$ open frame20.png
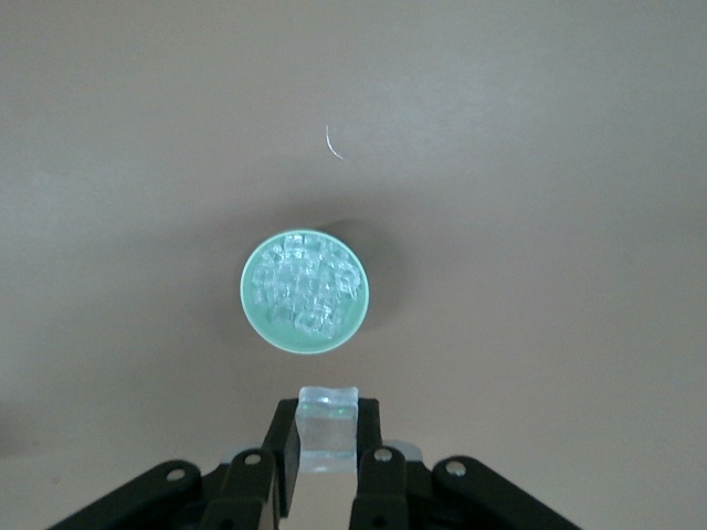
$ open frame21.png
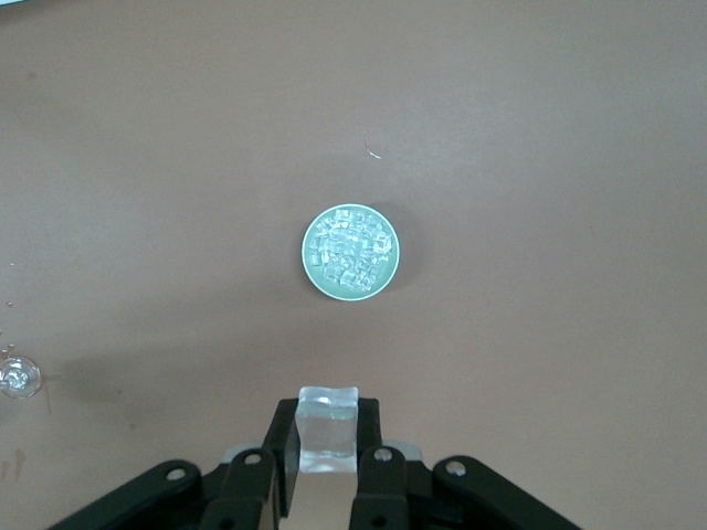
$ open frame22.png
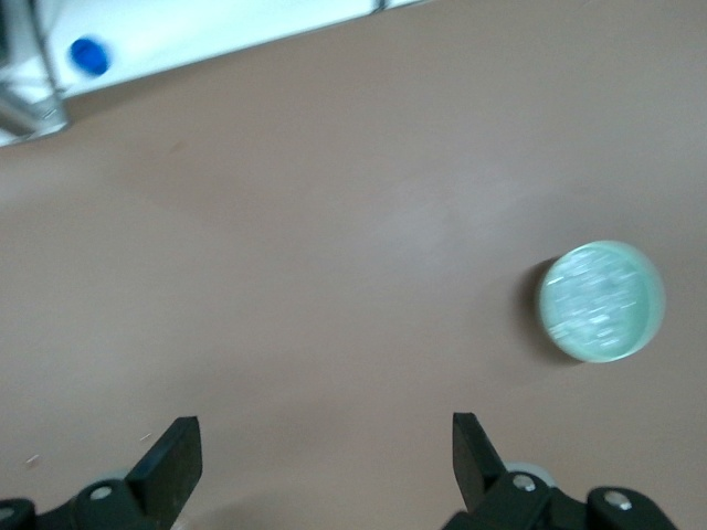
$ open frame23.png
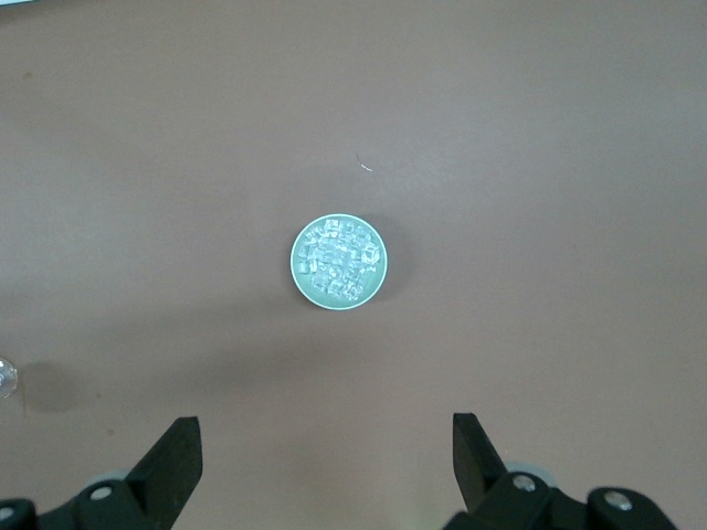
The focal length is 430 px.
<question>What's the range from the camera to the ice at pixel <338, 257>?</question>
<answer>605 mm</answer>
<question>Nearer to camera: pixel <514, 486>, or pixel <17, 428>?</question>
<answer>pixel <514, 486></answer>
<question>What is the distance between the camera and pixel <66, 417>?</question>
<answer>668 mm</answer>
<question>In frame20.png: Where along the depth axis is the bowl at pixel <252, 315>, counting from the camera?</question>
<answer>453 mm</answer>
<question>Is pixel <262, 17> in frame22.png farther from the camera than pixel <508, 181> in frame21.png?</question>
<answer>no</answer>
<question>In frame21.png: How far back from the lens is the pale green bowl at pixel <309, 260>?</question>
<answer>596 mm</answer>
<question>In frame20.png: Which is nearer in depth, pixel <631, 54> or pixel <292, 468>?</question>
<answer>pixel <292, 468></answer>
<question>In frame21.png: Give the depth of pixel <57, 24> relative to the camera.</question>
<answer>596 mm</answer>
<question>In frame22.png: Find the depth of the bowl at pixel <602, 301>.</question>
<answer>500 mm</answer>
